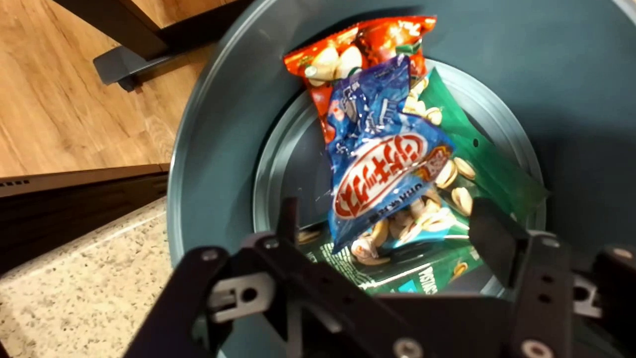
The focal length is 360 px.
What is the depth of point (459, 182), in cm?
26.4
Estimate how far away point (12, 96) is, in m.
1.075
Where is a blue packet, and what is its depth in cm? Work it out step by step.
Location: (389, 150)
Edges: (334, 85), (398, 210)
Span in pixels = √((398 - 334)² + (210 - 85)²) = 140 px
Physical span ≈ 9.0 cm
Depth = focal length · physical span / span in pixels = 360 · 9.0 / 140 = 23.1 cm
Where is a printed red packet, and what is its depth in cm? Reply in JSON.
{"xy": [356, 48], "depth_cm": 23.5}
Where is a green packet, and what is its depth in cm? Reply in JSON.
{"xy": [425, 265], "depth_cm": 24.2}
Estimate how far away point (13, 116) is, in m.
1.079
